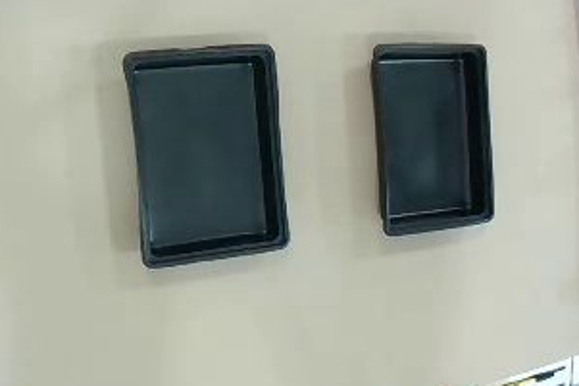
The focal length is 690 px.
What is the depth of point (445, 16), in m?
0.688
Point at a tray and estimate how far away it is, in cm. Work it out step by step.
Pixel: (202, 102)
Edge pixels: (197, 50), (217, 256)
Span in pixels = sqrt((217 - 197)^2 + (256 - 50)^2) = 207 px
Actual span ≈ 18.8 cm
Distance from the camera = focal length * actual span / span in pixels = 690 * 18.8 / 207 = 62.7 cm
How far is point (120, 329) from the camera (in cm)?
64.3
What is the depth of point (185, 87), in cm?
62.3
